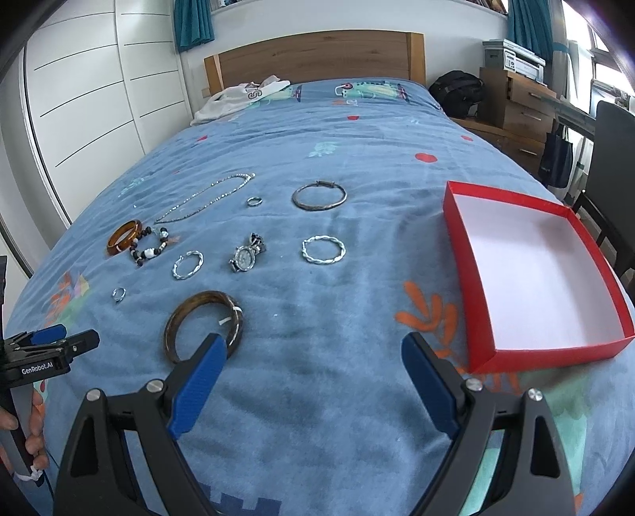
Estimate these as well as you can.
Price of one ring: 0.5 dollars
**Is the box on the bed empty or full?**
Empty

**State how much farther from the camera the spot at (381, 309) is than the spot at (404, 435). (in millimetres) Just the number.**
60

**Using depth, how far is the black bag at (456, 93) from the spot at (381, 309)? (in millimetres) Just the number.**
1593

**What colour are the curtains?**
Teal

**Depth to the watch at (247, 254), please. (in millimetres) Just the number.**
231

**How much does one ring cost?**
0.5 dollars

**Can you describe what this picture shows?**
Bracelets, rings, a necklace and other jewellery are spread out on a bed beside an open box, with gripper jaws in the foreground.

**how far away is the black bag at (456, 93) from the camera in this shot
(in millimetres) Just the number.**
1005

